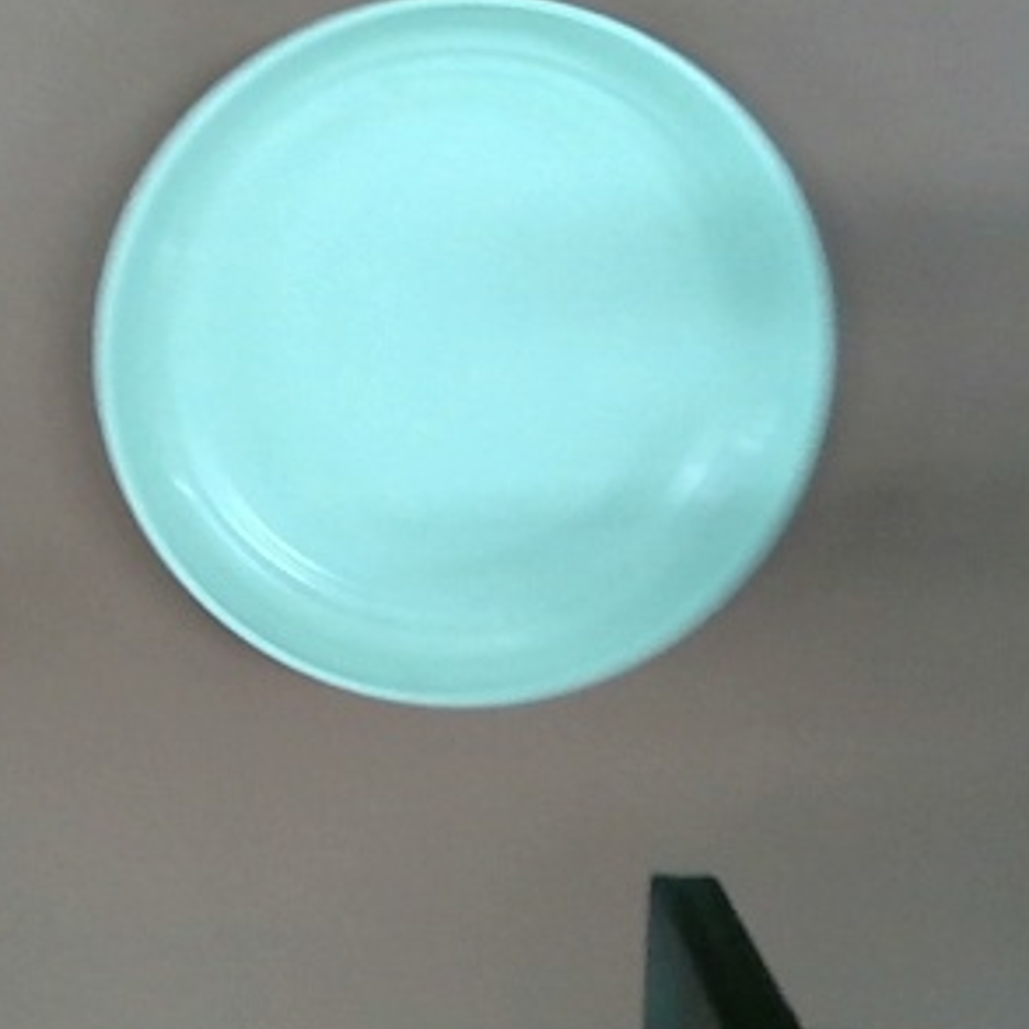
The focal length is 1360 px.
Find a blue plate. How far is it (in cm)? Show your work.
Location: (463, 320)
Edges: (96, 350), (831, 350)
Size in the image = 831 - 96 = 735 px
Actual size ≈ 19.8 cm
Depth = focal length · actual size / size in the image = 1360 · 19.8 / 735 = 36.6 cm
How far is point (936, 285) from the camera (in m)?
0.385
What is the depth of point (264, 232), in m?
0.377
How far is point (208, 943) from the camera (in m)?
0.444
